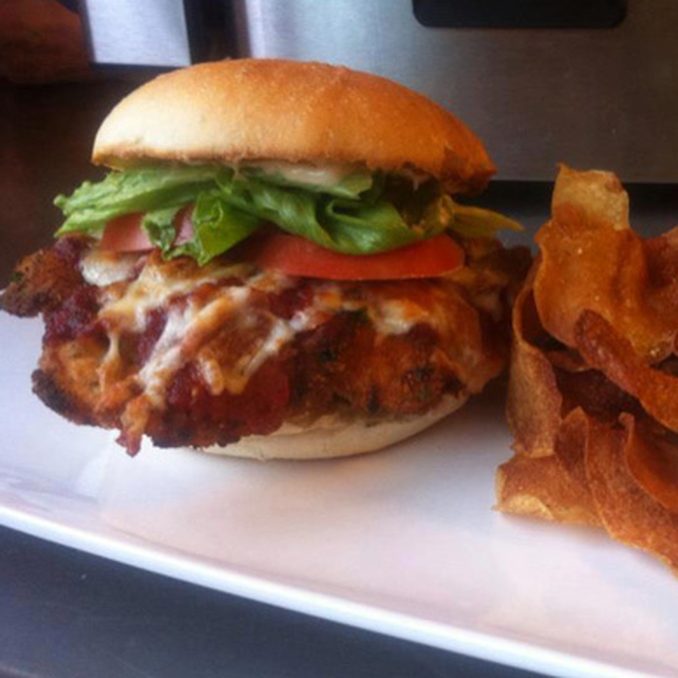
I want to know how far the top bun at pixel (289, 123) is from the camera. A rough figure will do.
about 41 centimeters

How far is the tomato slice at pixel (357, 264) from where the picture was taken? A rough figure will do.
about 42 centimeters

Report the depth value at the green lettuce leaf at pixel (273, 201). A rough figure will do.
about 41 centimeters

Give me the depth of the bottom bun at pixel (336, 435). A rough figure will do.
about 43 centimeters

